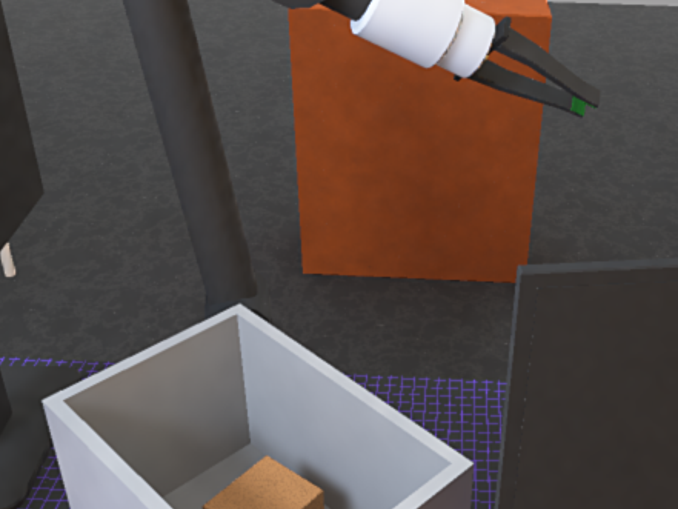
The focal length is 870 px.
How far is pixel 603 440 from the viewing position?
47.7cm

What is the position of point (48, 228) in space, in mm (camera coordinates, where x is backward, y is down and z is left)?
(-2842, -82, 908)

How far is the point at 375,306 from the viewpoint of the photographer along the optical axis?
2422 mm

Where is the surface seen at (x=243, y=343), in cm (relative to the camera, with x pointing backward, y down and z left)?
(-86.0, 8.7, 9.1)

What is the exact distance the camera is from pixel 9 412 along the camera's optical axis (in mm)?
973

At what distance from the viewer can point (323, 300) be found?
2455mm

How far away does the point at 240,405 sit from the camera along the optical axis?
0.901 metres

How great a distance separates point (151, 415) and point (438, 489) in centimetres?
30.4

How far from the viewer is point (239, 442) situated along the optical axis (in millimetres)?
921

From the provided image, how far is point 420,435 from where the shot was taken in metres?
0.696

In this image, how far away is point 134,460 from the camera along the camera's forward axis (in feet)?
2.727

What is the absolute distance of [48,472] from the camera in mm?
915

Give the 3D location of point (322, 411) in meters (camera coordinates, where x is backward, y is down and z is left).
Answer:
(-0.793, 0.141, 0.014)
